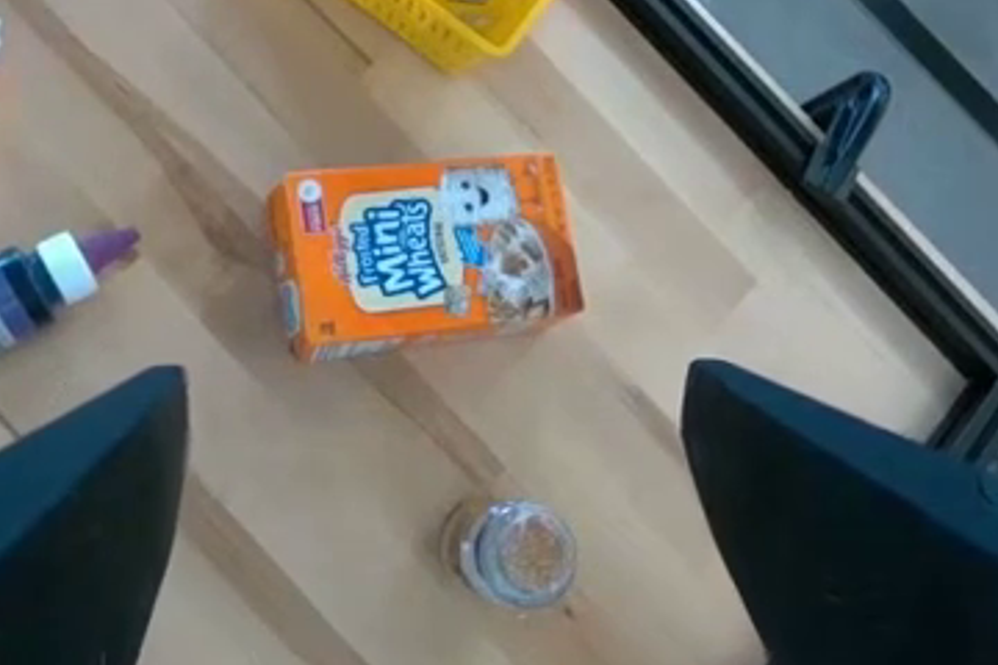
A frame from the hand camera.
How broad is the small jar?
Approximately 39 millimetres.
Tell me the distance from the viewpoint to the orange box.
Close to 373 millimetres.
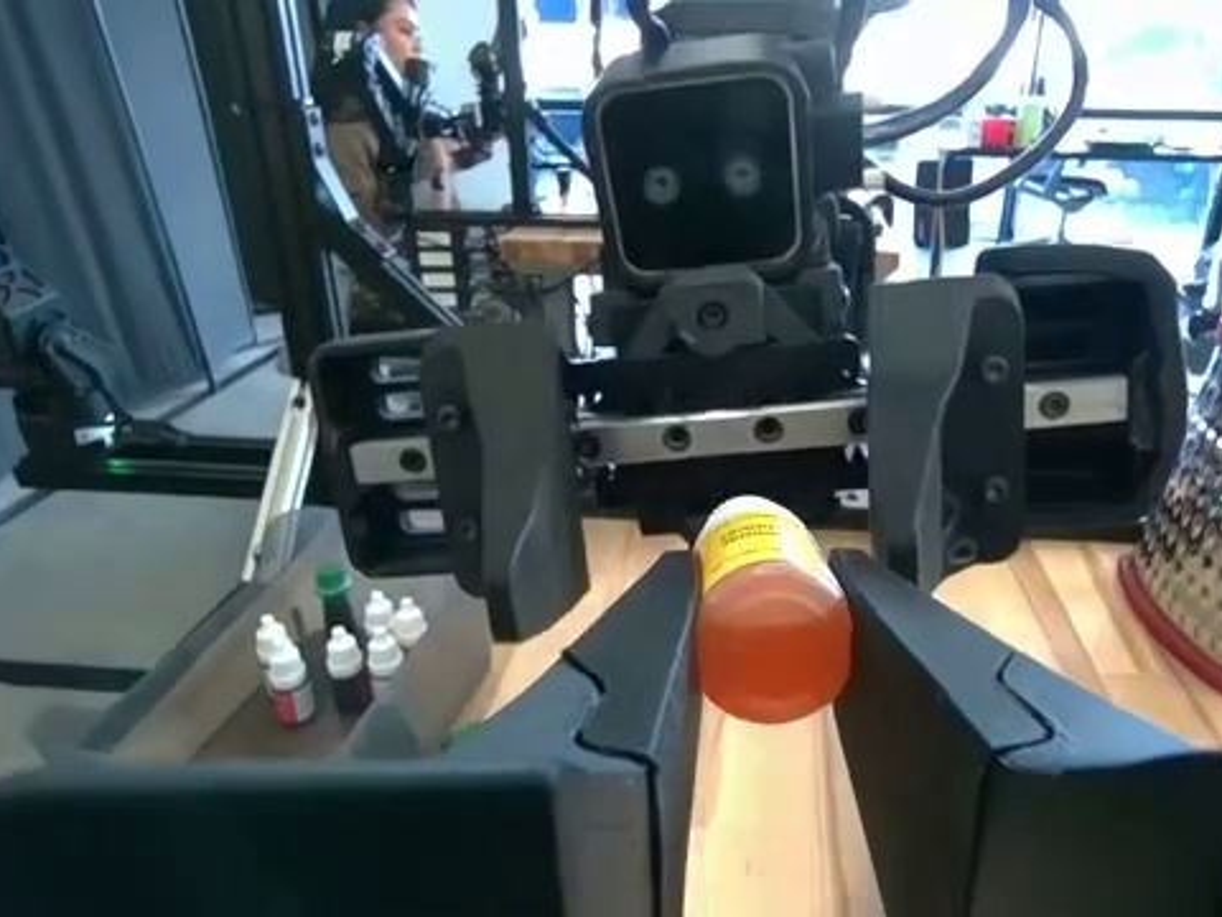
How broad is the small orange bottle?
Approximately 17 millimetres.
Tell me the distance from the viewpoint to the small orange bottle.
Close to 89 millimetres.
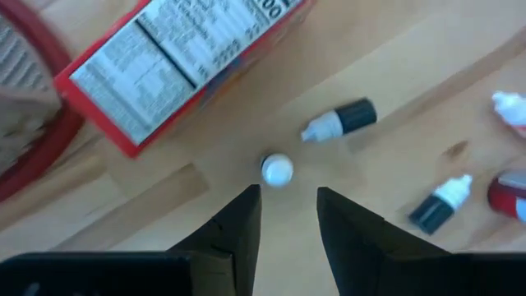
How broad is the tiny white-capped bottle?
Approximately 19 millimetres.
Tell me the distance from the viewpoint to the red box.
Close to 101 millimetres.
